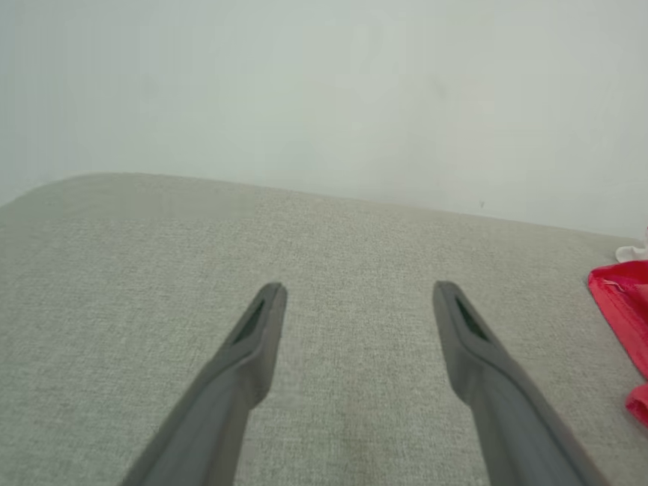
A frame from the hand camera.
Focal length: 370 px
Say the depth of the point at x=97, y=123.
Looks like 59.0 cm.
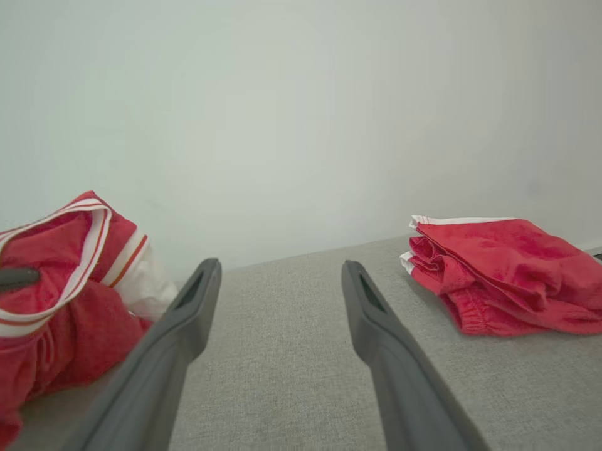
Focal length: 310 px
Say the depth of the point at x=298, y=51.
Looks like 62.7 cm.
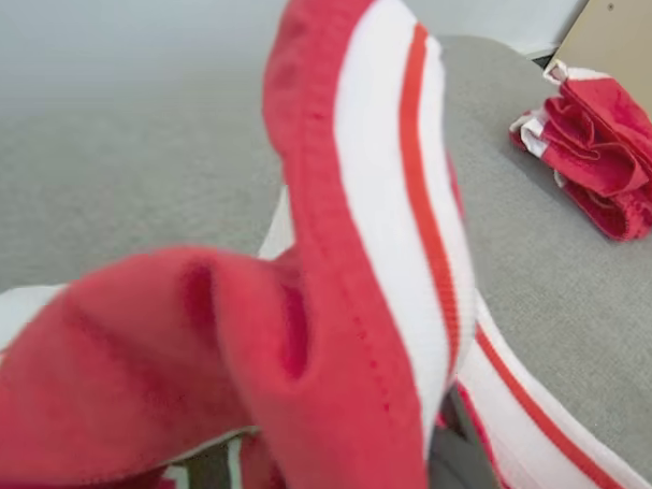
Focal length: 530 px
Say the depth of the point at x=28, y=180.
Looks like 26.8 cm.
